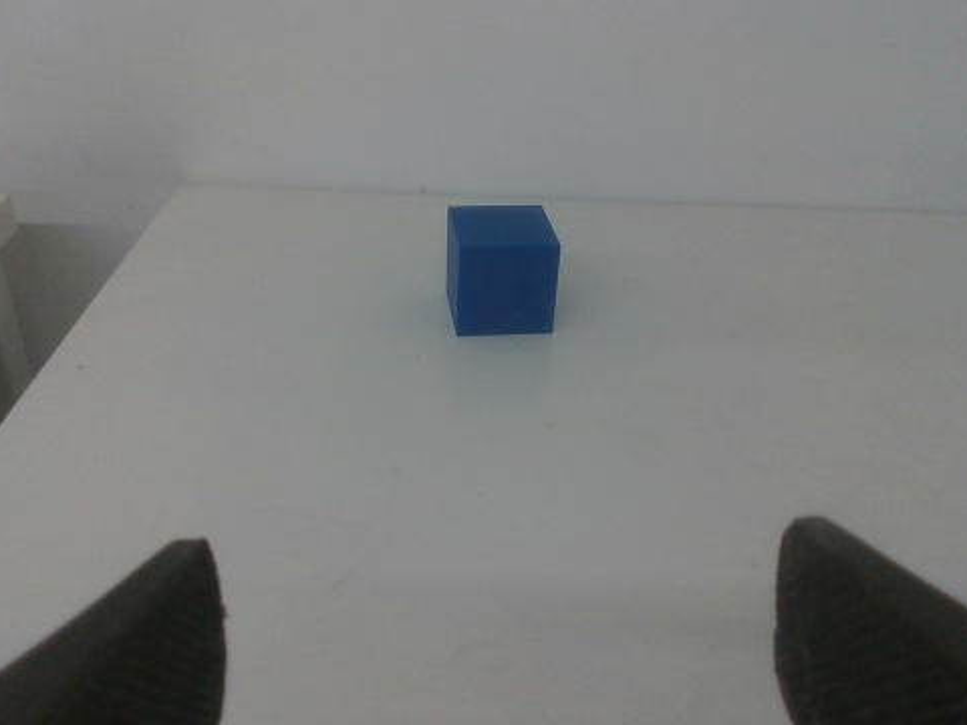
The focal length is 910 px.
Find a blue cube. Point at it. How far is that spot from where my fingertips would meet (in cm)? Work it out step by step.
Where the fingertips would meet: pixel (508, 599), depth ~ 11.9 cm
Blue cube: pixel (502, 240), depth ~ 44.7 cm
Forward = object depth - fingertip depth = 44.7 - 11.9 = 32.8 cm
Right of the fingertips ~ 0.8 cm
Down from the fingertips ~ -9.1 cm
Distance = sqrt(forward**2 + right**2 + down**2) = sqrt(32.8**2 + 0.8**2 + (-9.1)**2) = 34.0 cm
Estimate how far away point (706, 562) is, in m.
0.340
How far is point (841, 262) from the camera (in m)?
0.562
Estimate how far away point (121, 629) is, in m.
0.093
